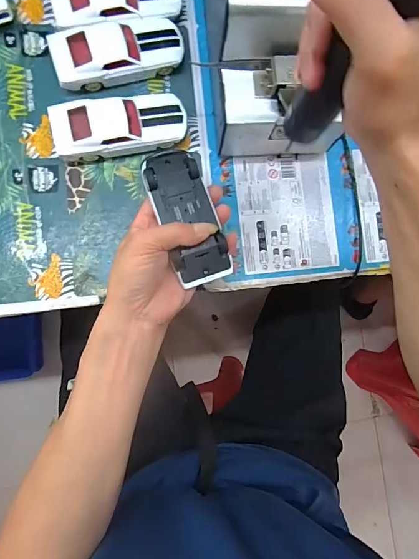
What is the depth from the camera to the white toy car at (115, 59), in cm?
37.8
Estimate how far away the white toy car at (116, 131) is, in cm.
37.2
